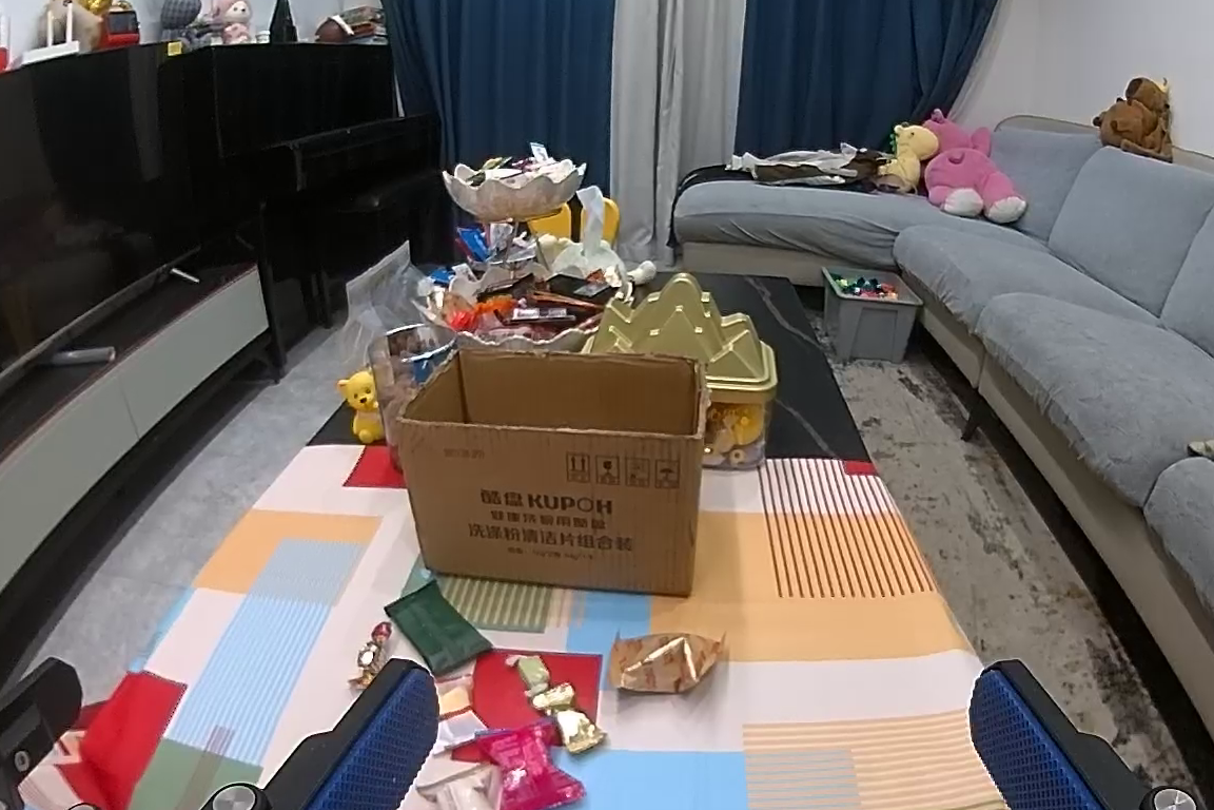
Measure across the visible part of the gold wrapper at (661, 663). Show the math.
True span ≈ 7.6 cm
Edges: (610, 663), (716, 663)
Span in the image = 716 - 610 = 106 px
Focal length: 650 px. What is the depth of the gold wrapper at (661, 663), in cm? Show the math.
Depth = focal length · true span / span in the image = 650 · 7.6 / 106 = 46.6 cm
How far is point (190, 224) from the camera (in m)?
1.44
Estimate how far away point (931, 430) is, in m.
1.63
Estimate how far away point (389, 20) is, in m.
2.17
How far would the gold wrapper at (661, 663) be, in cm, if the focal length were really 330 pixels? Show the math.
Depth = focal length · true span / span in the image = 330 · 7.6 / 106 = 23.7 cm
